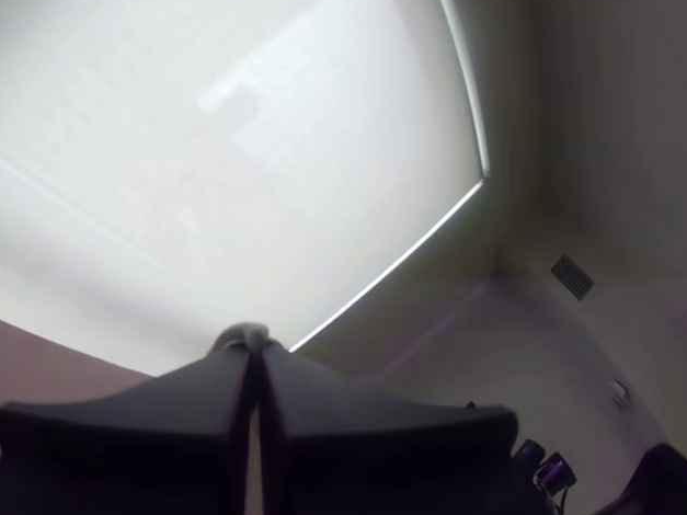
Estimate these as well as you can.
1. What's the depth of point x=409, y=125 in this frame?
In camera coordinates, point x=409, y=125 has a depth of 0.998 meters.
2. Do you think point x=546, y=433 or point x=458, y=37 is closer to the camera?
From the camera's viewpoint, the closer of point x=546, y=433 and point x=458, y=37 is point x=458, y=37.
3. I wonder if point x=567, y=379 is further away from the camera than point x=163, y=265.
yes
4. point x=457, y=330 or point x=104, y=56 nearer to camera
Of point x=104, y=56 and point x=457, y=330, the one nearer the lens is point x=104, y=56.
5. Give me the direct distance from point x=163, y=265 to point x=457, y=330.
The straight-line distance between point x=163, y=265 and point x=457, y=330 is 1.673 meters.
